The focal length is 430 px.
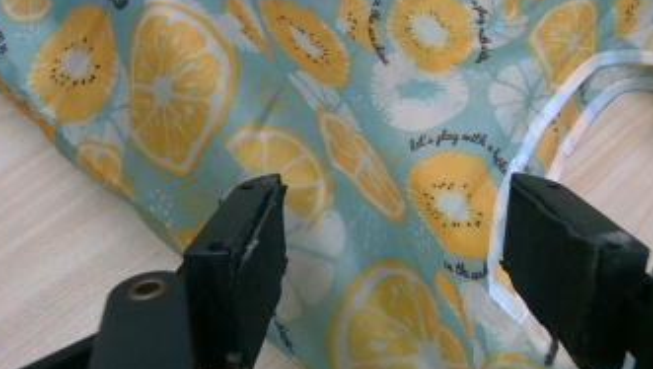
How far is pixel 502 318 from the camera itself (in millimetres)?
177

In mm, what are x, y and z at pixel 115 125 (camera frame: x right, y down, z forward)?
(-73, -21, 156)

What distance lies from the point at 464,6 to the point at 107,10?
166 mm

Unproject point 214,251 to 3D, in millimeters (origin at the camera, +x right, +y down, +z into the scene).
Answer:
(-18, 11, 70)

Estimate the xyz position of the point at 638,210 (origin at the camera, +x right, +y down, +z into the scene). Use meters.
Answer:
(0.152, 0.013, 0.196)

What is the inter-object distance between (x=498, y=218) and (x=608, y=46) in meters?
0.121

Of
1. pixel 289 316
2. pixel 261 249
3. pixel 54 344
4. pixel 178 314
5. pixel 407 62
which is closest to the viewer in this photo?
pixel 178 314

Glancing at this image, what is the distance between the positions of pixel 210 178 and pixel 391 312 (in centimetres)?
6.9

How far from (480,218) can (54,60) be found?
0.613ft

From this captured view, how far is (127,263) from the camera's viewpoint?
0.189m

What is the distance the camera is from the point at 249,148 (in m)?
0.131

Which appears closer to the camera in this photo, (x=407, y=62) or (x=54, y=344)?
(x=54, y=344)

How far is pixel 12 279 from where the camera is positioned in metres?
0.187

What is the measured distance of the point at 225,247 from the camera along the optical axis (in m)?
0.070

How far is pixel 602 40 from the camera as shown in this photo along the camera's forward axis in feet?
0.716

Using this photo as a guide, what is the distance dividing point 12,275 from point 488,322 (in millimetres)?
198

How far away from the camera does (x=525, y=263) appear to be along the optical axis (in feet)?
0.294

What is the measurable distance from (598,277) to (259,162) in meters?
0.090

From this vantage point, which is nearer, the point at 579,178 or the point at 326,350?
the point at 326,350

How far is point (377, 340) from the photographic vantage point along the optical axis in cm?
12.8

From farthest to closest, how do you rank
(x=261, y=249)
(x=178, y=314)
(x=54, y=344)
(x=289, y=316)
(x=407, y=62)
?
(x=407, y=62), (x=54, y=344), (x=289, y=316), (x=261, y=249), (x=178, y=314)

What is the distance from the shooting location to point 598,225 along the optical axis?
0.237 feet

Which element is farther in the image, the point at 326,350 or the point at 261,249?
the point at 326,350
